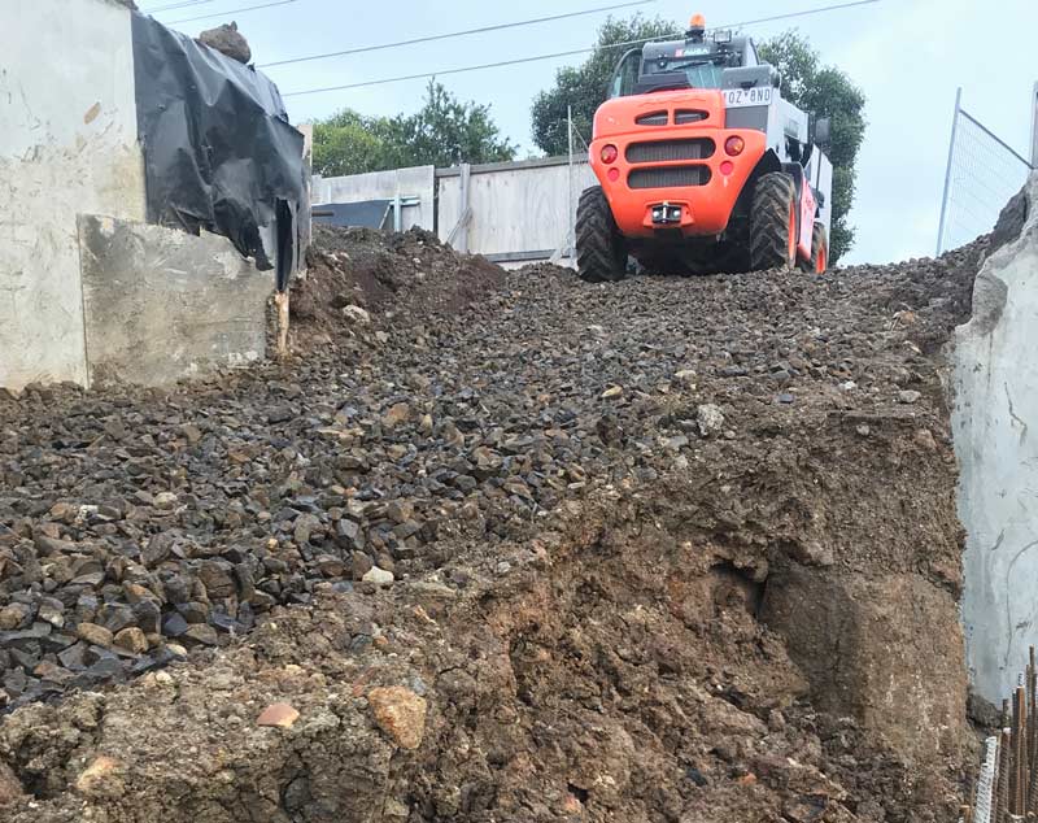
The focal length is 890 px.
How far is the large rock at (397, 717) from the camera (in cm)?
199.1
